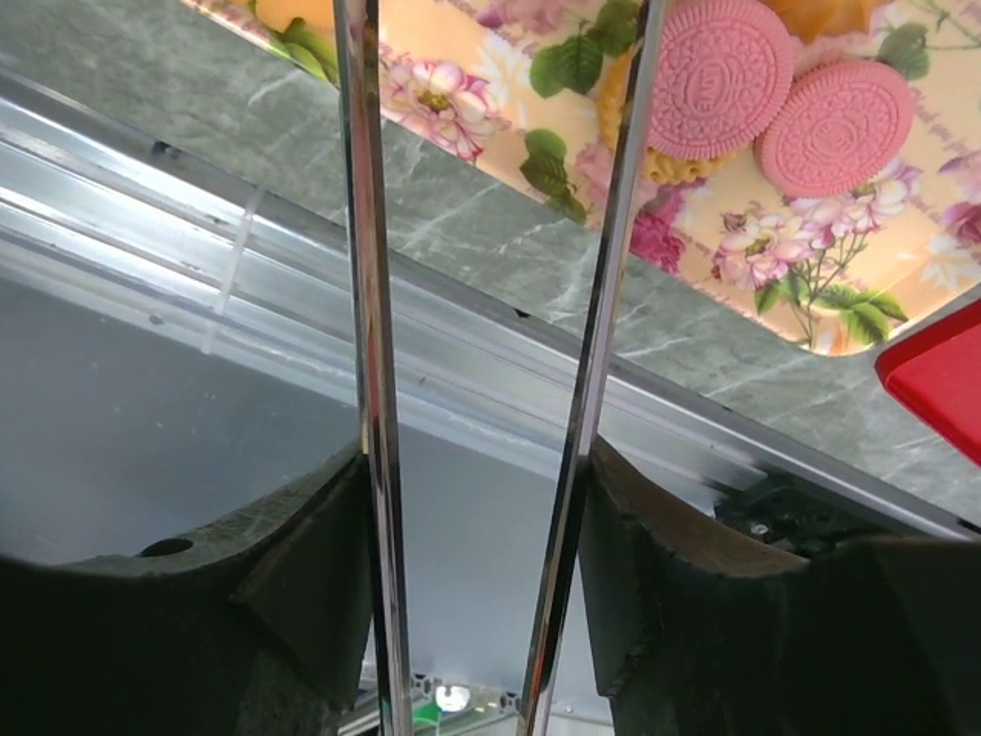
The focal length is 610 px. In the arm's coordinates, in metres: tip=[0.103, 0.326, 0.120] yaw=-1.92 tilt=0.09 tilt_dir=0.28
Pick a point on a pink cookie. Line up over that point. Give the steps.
Pink cookie: pixel (843, 123)
Going straight down, the gripper lands at: (505, 205)
Error right in the image ≈ 0.105 m
Error up in the image ≈ 0.038 m
Image right, in the arm's axes = (cos(yaw), sin(yaw)) = (cos(-1.92), sin(-1.92)) = (-0.342, -0.940)
Image up, in the arm's axes = (-sin(yaw), cos(yaw)) = (0.940, -0.342)
Move = error right × image right + error up × image up = 0.105 × (-0.342, -0.940) + 0.038 × (0.940, -0.342) = (0.000, -0.112) m
New position = tip + move = (0.103, 0.326) + (0.000, -0.112) = (0.103, 0.214) m
Length of the move = √(0.000² + (-0.112)²) = 0.112 m
Already lined up (within 0.02 m)? 0.112 ≥ 0.02, so no
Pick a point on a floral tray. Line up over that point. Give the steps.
Floral tray: pixel (839, 272)
Going straight down, the gripper lands at: (505, 205)
Error right in the image ≈ 0.132 m
Error up in the image ≈ -0.025 m
Image right, in the arm's axes = (cos(yaw), sin(yaw)) = (cos(-1.92), sin(-1.92)) = (-0.342, -0.940)
Image up, in the arm's axes = (-sin(yaw), cos(yaw)) = (0.940, -0.342)
Move = error right × image right + error up × image up = 0.132 × (-0.342, -0.940) + (-0.025) × (0.940, -0.342) = (-0.069, -0.116) m
New position = tip + move = (0.103, 0.326) + (-0.069, -0.116) = (0.034, 0.210) m
Length of the move = √((-0.069)² + (-0.116)²) = 0.135 m
Already lined up (within 0.02 m)? 0.135 ≥ 0.02, so no
